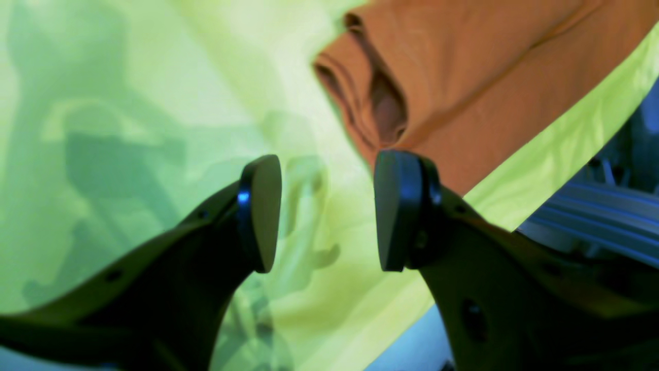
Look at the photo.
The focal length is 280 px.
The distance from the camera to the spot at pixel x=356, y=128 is 0.181 m.
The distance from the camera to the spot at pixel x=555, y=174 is 0.290 m.
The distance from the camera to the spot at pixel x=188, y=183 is 0.152 m.
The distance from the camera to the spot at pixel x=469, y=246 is 0.073 m.
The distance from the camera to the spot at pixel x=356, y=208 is 0.196 m.
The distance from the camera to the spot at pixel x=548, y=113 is 0.260 m.
